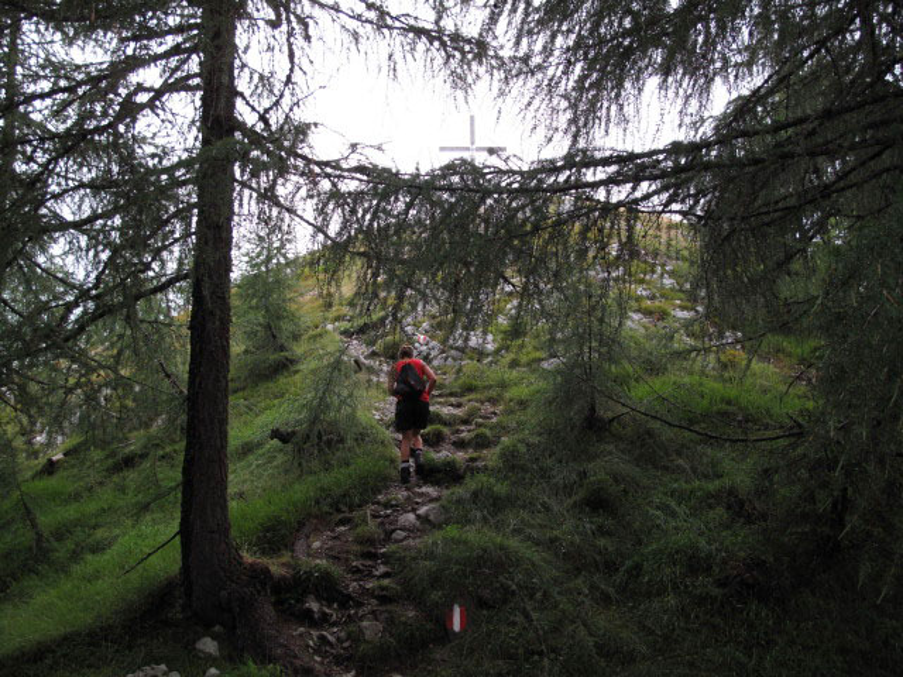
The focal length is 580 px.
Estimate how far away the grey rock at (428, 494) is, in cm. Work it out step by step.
Opposite edges: (411, 493), (441, 493)
True span ≈ 34.3 cm
Span in pixels = 441 − 411 = 30 px
Depth = focal length × true span ÷ span in pixels = 580 × 34.3 ÷ 30 = 663.1 cm
